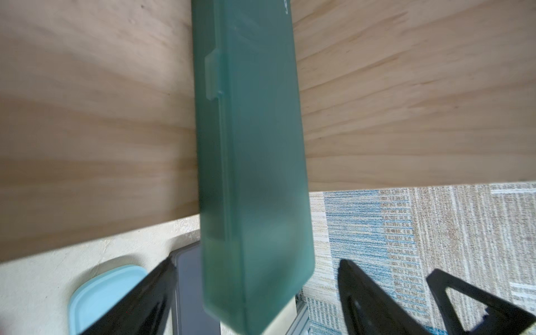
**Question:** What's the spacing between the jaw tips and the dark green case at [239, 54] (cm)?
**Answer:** Estimated at 9.8 centimeters.

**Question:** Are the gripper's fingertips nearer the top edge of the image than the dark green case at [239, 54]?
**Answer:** No.

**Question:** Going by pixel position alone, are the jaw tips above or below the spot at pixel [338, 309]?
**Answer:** The jaw tips appear above the spot at pixel [338, 309] in the photo.

